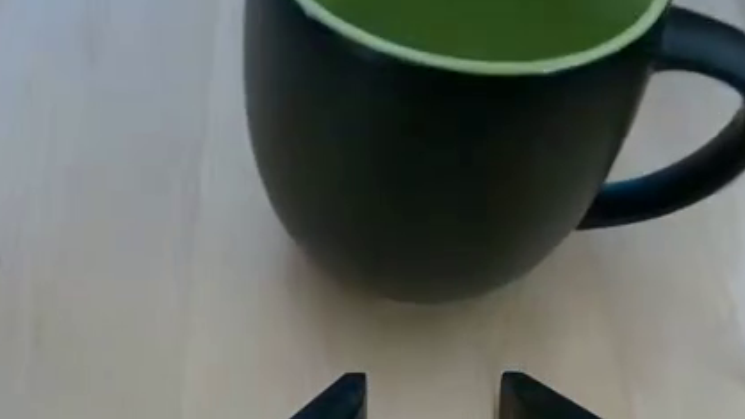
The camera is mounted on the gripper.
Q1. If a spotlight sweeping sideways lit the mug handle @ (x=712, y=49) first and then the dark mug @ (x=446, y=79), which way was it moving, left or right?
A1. left

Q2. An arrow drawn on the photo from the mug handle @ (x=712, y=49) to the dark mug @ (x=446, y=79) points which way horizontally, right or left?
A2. left

